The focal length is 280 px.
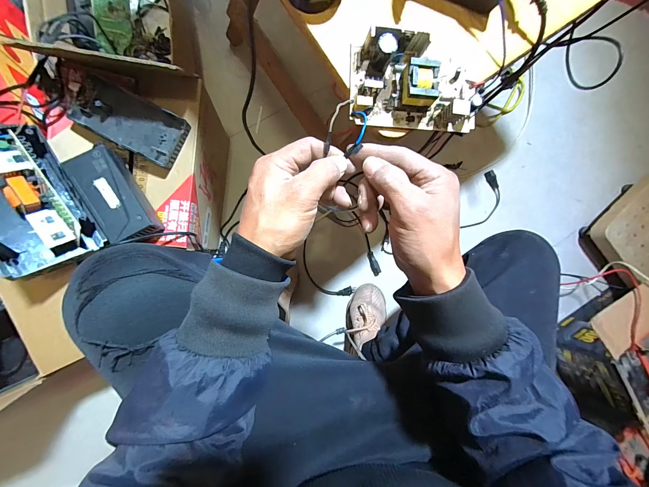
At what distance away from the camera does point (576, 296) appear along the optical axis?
914mm

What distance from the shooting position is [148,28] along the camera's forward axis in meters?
0.725

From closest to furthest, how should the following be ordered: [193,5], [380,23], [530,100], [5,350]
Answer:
[380,23], [5,350], [193,5], [530,100]

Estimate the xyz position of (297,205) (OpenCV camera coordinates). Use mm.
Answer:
(-22, -30, 224)

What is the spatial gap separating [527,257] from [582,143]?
0.771 m

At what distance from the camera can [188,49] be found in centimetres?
63.8

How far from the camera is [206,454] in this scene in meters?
0.219

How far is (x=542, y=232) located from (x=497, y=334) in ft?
2.881

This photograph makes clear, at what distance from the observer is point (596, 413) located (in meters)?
0.823

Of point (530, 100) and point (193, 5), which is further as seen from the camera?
point (530, 100)

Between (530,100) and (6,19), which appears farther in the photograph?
(530,100)

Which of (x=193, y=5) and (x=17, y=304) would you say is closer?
(x=17, y=304)

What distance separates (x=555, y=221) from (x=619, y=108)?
0.454 m

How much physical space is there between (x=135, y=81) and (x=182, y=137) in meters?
0.131

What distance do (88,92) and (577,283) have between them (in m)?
1.344

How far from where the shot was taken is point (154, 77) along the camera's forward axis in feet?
1.587

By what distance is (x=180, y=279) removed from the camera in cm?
27.6

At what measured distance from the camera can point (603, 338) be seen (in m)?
0.711

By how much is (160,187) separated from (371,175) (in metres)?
0.428

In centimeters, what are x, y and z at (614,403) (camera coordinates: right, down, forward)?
(78.4, 43.2, 75.3)

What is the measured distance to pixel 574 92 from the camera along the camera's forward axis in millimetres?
873

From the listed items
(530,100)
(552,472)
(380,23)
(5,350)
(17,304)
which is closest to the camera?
(552,472)

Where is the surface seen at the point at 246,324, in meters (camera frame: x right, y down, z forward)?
(-0.064, 0.066, 0.228)
